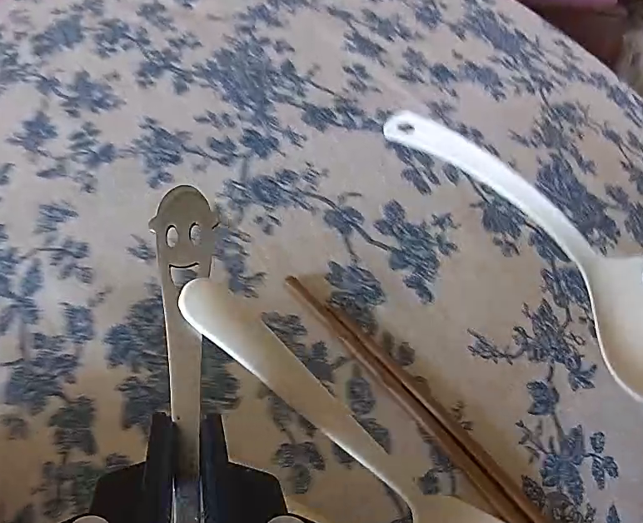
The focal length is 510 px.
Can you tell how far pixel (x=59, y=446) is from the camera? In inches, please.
6.2 inches
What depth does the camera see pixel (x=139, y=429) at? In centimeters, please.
16.8 centimeters
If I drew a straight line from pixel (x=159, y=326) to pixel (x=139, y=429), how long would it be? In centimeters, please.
4.3 centimeters
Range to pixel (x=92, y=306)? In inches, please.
7.7 inches
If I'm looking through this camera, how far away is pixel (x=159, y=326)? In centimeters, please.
19.4 centimeters
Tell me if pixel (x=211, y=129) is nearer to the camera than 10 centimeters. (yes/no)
no
